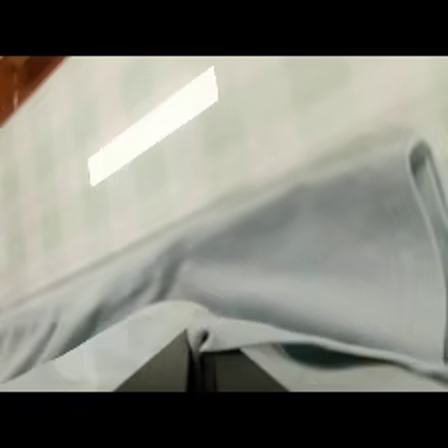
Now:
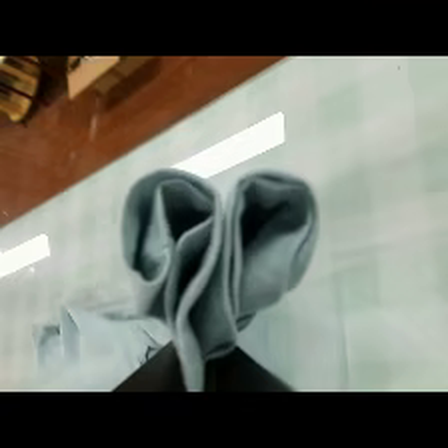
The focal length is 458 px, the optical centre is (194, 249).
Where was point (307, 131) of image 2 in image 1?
[173, 72]
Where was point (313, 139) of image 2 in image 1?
[179, 80]
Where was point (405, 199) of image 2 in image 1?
[271, 129]
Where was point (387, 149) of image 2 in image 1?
[249, 77]
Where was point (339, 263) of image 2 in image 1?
[218, 210]
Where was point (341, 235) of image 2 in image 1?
[216, 180]
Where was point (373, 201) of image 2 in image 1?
[242, 137]
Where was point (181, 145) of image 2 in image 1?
[58, 110]
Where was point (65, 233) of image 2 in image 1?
out of view
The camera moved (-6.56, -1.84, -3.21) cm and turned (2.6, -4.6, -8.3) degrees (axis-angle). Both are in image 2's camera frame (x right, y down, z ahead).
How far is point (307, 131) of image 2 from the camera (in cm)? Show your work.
Match in image 1: (173, 72)
Lens distortion: small
Without the rotation = (173, 72) rotated by (-2.6, 4.6, 8.3) degrees = (234, 97)
Disparity in x = 234 − 307 = -73 px
Pixels from centre = 234 − 194 = 40 px
Depth = (focal length × move right − pixels from centre × move ahead) ÷ disparity = (458 × (-6.56) − 40 × (-3.21)) ÷ (-73) = (-3004.48 − (-128.4)) ÷ (-73) = -2876.08 ÷ (-73) = 39.4 cm
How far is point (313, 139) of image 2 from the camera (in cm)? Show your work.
Match in image 1: (179, 80)
Lens distortion: small
Without the rotation = (179, 80) rotated by (-2.6, 4.6, 8.3) degrees = (238, 105)
Disparity in x = 238 − 313 = -75 px
Pixels from centre = 238 − 194 = 44 px
Depth = (focal length × move right − pixels from centre × move ahead) ÷ disparity = (458 × (-6.56) − 44 × (-3.21)) ÷ (-75) = (-3004.48 − (-141.24)) ÷ (-75) = -2863.24 ÷ (-75) = 38.2 cm
